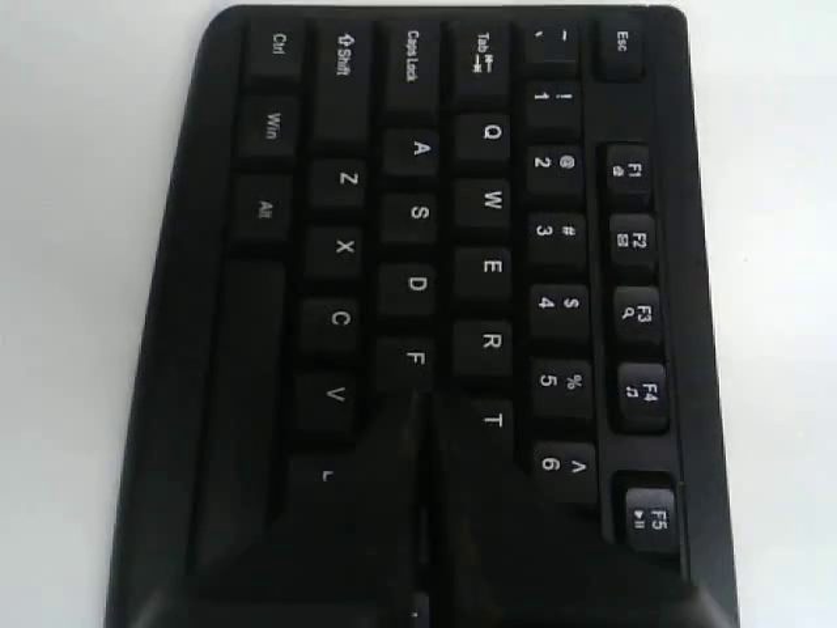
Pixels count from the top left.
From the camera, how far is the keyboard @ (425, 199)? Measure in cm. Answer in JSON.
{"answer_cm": 16.8}

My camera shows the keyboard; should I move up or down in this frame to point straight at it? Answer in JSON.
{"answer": "up"}

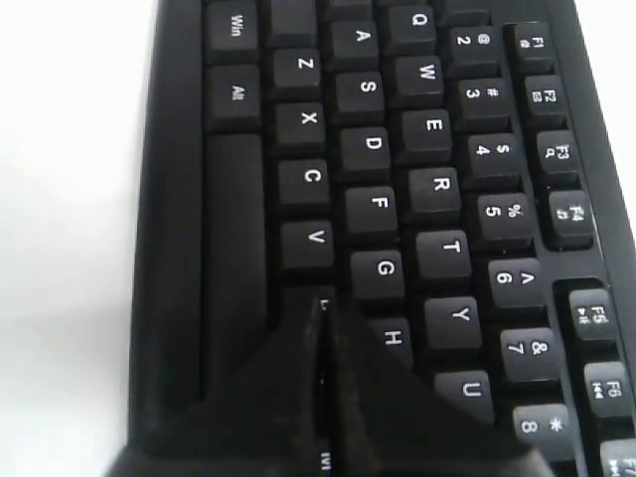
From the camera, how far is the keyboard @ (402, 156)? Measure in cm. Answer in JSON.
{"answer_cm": 14.7}

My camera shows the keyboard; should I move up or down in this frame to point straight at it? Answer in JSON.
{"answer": "up"}

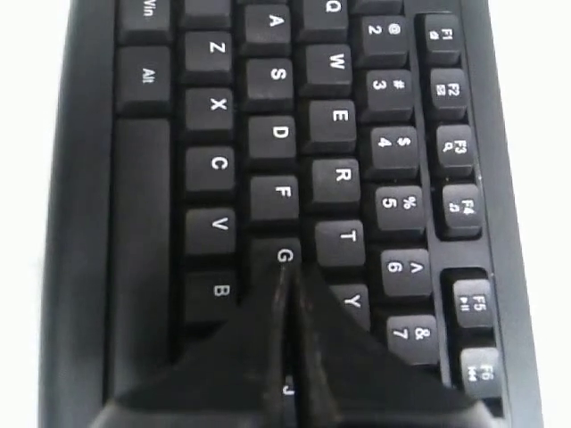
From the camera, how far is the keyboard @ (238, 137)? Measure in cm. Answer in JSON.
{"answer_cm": 13.7}

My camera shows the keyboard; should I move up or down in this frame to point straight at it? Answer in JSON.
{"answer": "up"}

